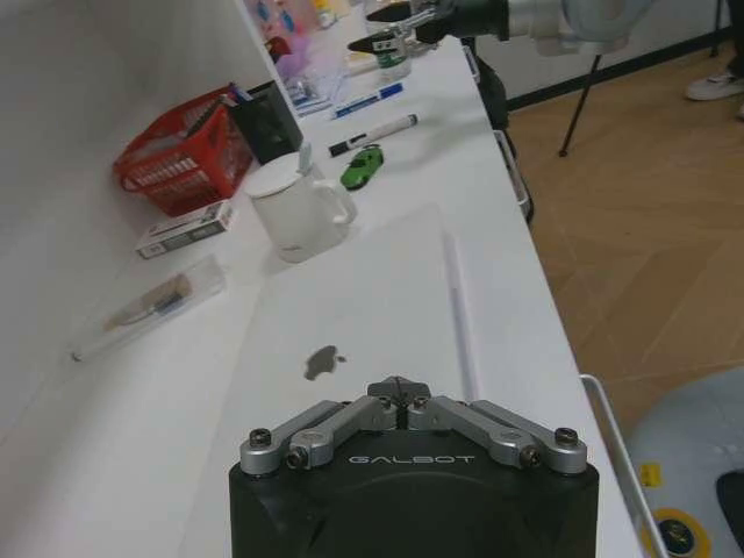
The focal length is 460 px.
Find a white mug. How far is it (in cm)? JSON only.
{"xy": [306, 212], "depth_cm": 48.9}
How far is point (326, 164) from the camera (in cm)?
71.2
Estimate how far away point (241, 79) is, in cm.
83.2
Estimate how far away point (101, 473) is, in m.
0.404
